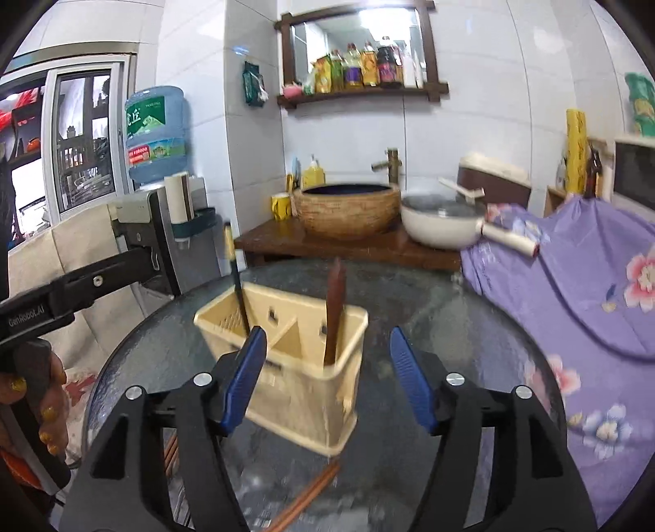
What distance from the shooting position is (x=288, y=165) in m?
1.182

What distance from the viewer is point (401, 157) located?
39.01 inches

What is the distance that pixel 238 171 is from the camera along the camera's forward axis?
2.924ft

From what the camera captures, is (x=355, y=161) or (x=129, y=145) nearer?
(x=129, y=145)

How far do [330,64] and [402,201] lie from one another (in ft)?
2.281

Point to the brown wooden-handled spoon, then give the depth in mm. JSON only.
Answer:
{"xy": [335, 302], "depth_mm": 187}

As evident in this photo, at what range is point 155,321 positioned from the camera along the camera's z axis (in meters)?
0.443

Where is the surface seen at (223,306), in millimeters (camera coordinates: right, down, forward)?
(-103, 42, 232)

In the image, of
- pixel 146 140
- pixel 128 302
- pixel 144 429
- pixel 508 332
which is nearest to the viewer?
pixel 144 429

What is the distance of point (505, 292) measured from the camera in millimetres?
537

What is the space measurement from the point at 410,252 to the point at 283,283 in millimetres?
367

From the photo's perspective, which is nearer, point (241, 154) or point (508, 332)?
point (508, 332)

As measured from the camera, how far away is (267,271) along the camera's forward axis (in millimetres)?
638

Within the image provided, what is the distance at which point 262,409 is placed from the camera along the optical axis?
0.761 feet

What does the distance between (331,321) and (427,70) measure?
3.579ft

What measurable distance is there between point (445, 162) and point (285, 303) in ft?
3.279

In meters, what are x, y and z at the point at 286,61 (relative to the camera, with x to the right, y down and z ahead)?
(-0.199, -0.981, 0.919)

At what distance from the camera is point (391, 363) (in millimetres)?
337
